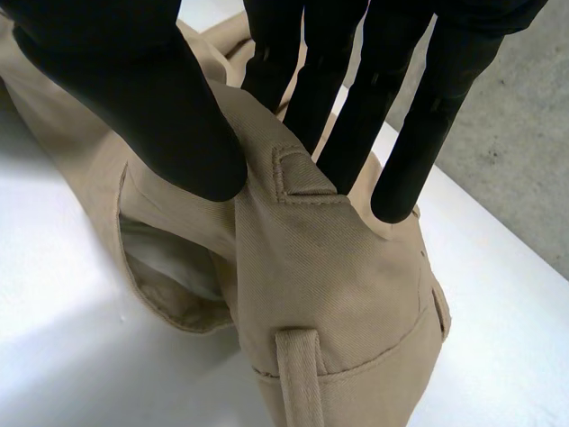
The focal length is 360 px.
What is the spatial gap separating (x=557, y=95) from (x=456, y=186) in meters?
0.196

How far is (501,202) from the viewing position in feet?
2.020

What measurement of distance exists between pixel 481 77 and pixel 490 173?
0.530ft

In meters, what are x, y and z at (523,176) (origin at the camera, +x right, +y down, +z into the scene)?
(0.397, -0.062, 0.587)

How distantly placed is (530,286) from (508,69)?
339mm

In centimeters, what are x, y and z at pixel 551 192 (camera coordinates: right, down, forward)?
(43.0, -3.4, 56.9)

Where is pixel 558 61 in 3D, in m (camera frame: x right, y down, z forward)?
(0.407, -0.226, 0.524)

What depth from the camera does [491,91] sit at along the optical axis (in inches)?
23.00

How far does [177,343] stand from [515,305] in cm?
40.8

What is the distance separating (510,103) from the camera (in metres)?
0.572

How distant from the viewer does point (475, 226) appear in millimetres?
545

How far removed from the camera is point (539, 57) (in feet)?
1.758

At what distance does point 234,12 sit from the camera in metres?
0.701

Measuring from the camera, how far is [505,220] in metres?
0.617

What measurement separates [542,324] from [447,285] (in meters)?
0.156

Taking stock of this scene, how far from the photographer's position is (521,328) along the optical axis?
40.7 centimetres

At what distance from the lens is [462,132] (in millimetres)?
625

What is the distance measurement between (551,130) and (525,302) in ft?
0.929
